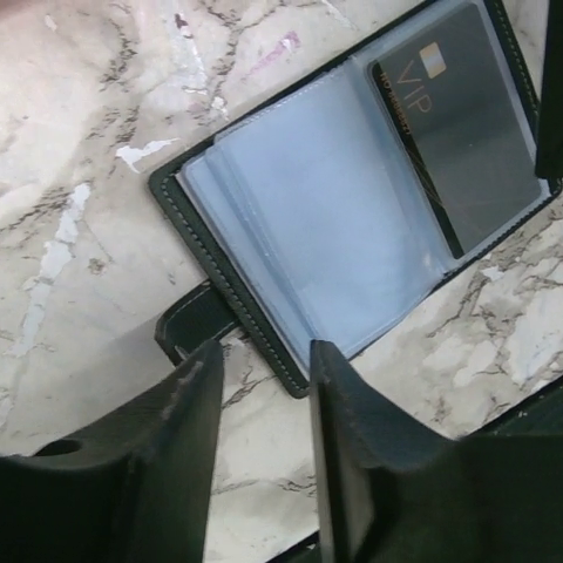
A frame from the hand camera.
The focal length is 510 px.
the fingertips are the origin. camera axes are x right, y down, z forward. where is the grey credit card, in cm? (6.4, -9.9, 4.4)
